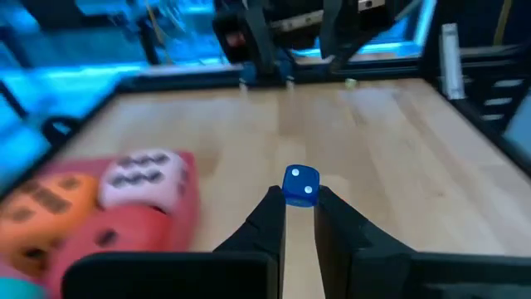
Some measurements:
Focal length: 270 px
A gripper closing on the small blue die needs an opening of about 1.3 cm.
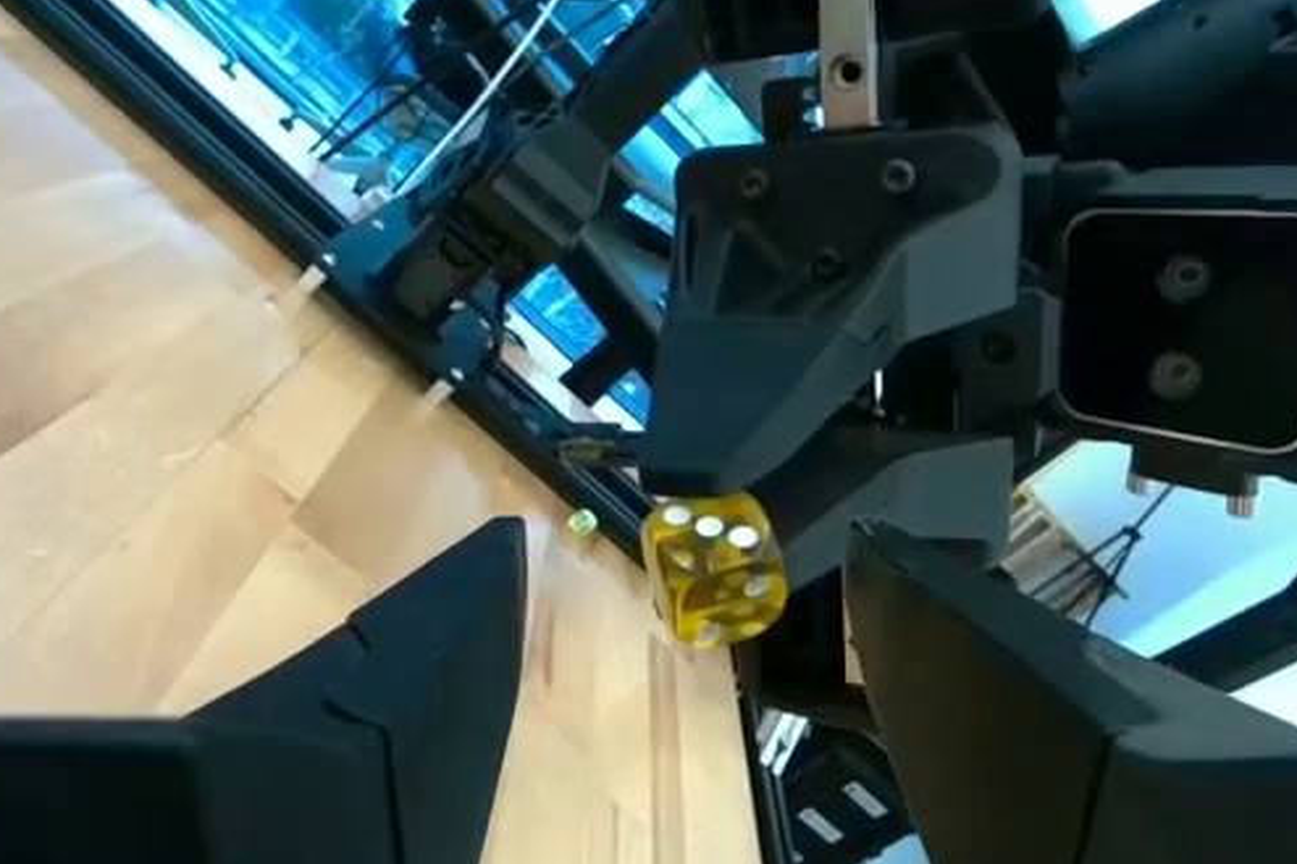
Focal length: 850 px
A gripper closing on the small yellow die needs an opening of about 1.7 cm.
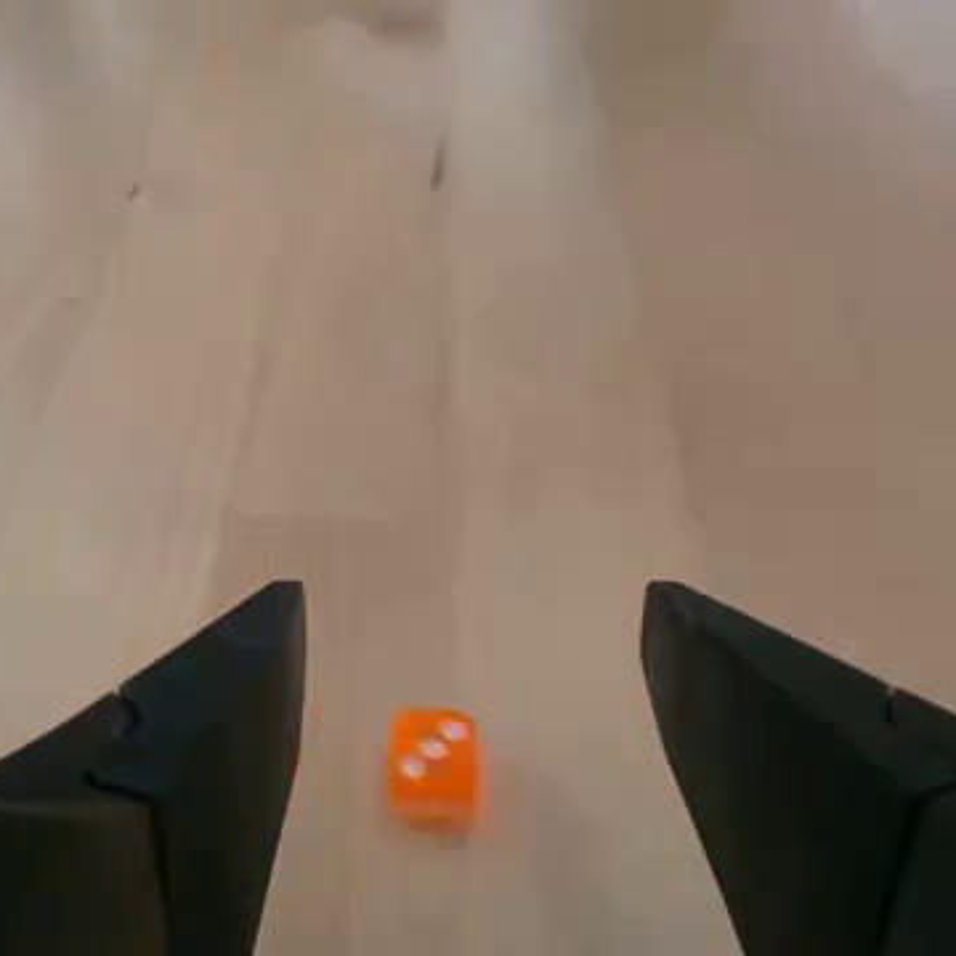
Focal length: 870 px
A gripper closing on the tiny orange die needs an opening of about 1.5 cm.
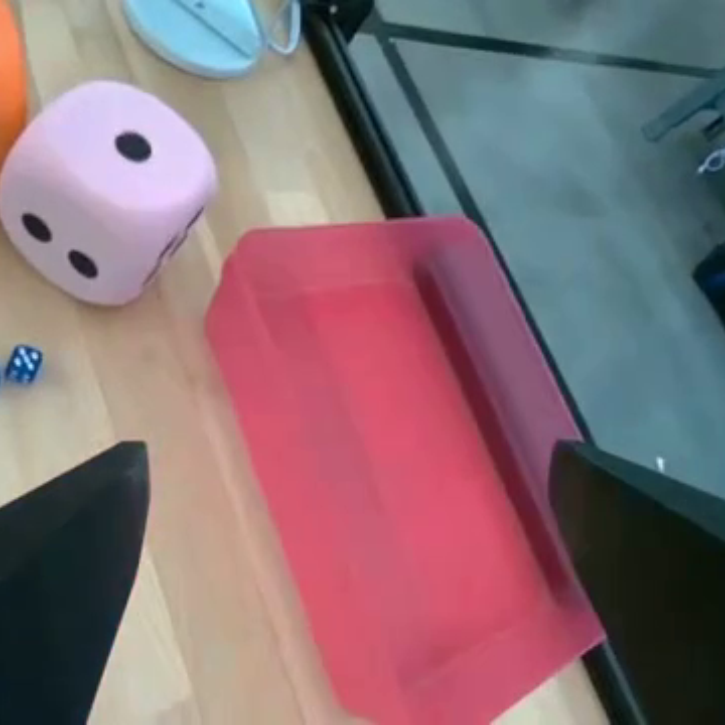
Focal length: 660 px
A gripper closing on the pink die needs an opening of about 8.1 cm.
